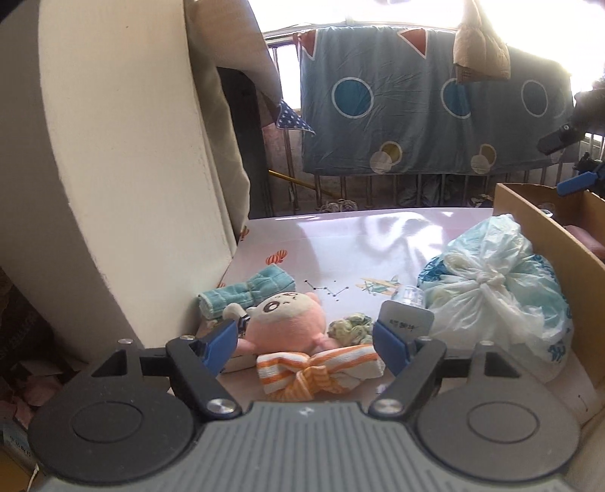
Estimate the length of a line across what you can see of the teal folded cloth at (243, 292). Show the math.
Physical size ≈ 14.8 cm
Opposite edges: (200, 309), (289, 275)
Apparent size = sqrt((289 - 200)^2 + (309 - 275)^2) = 95 px
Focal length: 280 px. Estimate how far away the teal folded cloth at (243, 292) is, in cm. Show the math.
Depth = focal length * physical size / apparent size = 280 * 14.8 / 95 = 43.6 cm
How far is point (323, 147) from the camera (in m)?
1.415
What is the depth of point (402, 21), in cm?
112.3
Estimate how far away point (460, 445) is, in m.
0.042
